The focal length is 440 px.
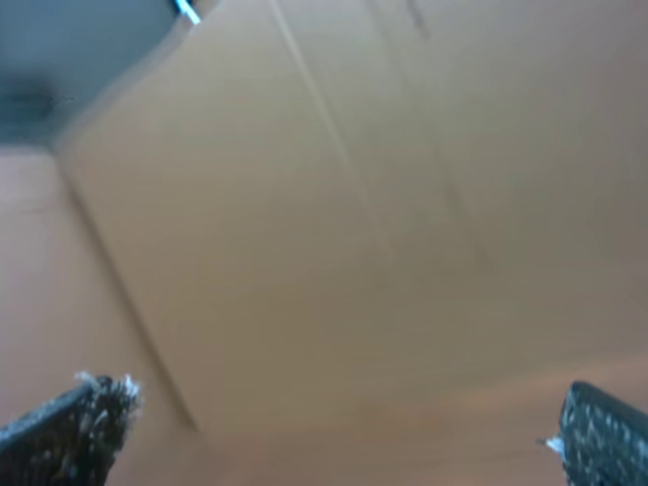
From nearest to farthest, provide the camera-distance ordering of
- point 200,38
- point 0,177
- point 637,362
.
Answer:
point 637,362 → point 200,38 → point 0,177

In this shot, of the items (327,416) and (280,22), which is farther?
(327,416)

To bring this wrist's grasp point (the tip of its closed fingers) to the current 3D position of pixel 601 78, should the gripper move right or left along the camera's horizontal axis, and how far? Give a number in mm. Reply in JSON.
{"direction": "right", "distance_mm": 320}

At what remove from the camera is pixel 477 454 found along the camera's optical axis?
53.2 centimetres

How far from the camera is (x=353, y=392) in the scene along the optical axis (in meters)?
0.819

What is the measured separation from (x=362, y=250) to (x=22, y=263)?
76.9 cm

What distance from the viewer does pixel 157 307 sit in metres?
1.026

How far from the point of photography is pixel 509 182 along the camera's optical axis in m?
0.578

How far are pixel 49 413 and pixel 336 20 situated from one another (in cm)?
65.1

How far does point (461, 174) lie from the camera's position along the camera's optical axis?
1.988 ft

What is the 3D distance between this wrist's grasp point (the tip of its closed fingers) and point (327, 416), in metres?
0.791

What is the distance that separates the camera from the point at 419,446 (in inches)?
23.79

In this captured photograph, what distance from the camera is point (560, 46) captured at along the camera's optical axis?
49.9 centimetres

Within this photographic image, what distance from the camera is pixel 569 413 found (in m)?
0.090

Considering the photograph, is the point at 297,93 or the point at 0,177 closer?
the point at 297,93

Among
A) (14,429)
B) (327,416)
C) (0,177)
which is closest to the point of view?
(14,429)

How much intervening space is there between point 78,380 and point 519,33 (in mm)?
1067

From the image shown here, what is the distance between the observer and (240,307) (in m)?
0.893

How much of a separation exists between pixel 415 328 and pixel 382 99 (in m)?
0.365

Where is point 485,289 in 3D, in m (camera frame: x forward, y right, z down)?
(0.639, 0.241, 0.069)

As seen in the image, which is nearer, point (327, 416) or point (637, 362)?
point (637, 362)

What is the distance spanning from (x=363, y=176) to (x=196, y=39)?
1.233ft

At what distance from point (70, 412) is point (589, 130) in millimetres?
594

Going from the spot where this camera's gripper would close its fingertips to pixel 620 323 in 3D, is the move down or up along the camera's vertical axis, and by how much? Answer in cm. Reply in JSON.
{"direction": "down", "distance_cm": 7.4}

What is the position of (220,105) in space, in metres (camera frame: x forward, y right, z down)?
(0.768, -0.177, -0.237)

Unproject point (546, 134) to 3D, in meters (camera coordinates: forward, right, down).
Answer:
(0.538, 0.282, -0.138)

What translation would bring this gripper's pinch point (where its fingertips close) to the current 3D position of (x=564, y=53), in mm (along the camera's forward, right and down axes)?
(405, 281, -260)
